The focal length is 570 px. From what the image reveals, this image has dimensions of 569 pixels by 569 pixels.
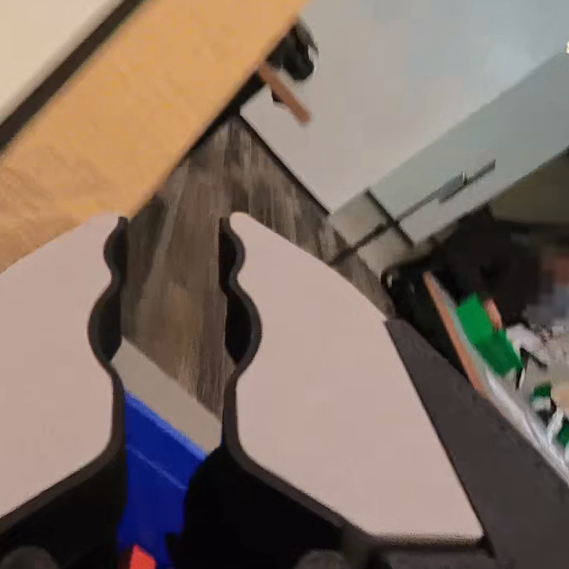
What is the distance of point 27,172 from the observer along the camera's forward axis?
140 mm

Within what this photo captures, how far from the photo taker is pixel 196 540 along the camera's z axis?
345 mm

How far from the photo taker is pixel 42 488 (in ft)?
0.209

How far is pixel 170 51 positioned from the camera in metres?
0.164

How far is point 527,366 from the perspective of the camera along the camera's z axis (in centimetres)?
264.6

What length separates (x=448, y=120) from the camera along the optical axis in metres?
4.682

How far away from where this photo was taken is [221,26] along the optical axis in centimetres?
17.3

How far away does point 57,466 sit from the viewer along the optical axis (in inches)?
2.62
